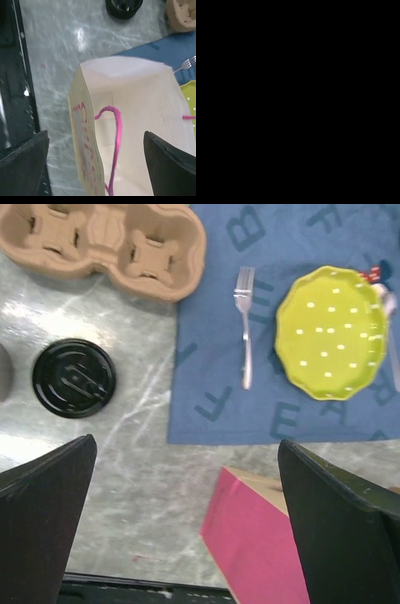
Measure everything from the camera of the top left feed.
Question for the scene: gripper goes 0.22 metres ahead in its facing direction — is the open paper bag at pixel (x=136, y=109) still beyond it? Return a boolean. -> false
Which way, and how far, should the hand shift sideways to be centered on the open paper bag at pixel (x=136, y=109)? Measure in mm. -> 71 millimetres to the right
